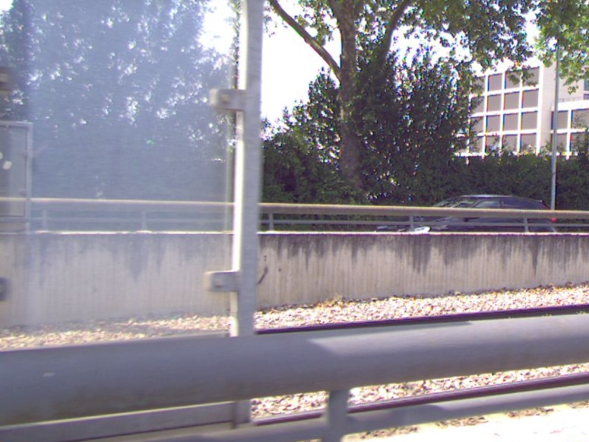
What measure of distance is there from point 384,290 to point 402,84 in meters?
12.2

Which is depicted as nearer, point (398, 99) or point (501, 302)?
point (501, 302)

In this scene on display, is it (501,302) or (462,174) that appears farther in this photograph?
(462,174)

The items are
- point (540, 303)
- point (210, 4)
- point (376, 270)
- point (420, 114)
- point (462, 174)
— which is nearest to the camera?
point (210, 4)

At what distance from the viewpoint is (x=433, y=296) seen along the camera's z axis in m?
11.1

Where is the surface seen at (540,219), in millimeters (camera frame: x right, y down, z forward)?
(4434, -23, 12964)

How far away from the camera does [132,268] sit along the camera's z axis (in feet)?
6.29

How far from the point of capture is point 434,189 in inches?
937

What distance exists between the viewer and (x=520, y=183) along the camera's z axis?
81.6ft

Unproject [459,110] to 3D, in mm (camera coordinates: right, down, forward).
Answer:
(5205, -3325, 22973)

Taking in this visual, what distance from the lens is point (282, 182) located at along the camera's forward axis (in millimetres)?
24399

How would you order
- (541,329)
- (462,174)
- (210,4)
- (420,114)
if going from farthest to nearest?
(462,174) > (420,114) > (541,329) > (210,4)

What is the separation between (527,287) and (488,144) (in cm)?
1396

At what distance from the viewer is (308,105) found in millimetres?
24060

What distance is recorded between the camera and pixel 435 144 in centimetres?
2429

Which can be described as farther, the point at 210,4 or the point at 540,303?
the point at 540,303

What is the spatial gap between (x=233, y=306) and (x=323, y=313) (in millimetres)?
1270

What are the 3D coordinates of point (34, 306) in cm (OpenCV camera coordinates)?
(-309, 100, 973)

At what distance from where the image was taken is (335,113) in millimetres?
22532

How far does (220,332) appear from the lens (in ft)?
28.4

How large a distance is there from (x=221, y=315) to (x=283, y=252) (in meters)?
1.40

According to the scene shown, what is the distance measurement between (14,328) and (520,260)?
7.87m

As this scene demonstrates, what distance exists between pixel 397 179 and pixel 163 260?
21773mm
